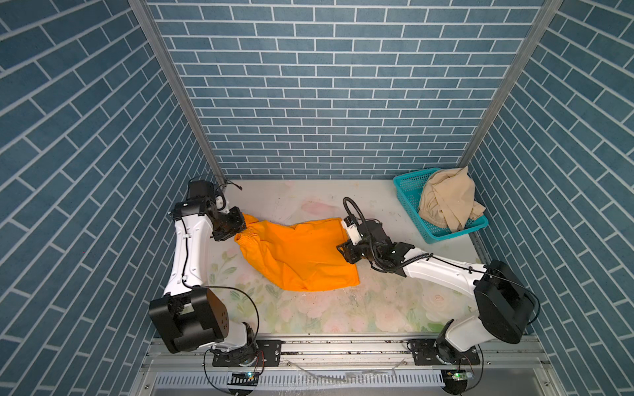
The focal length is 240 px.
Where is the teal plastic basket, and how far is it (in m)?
(408, 186), 1.167 m
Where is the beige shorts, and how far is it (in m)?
(447, 196), 1.023 m
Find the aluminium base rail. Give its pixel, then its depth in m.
(514, 368), 0.772 m
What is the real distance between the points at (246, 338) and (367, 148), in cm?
88.2
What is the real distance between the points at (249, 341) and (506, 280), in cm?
63.9
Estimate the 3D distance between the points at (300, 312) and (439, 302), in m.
0.491
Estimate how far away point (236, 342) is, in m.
0.595
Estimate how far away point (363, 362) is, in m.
0.744
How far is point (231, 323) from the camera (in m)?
0.583
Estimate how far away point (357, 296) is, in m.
0.871
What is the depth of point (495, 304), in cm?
43.9
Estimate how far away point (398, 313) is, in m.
0.833
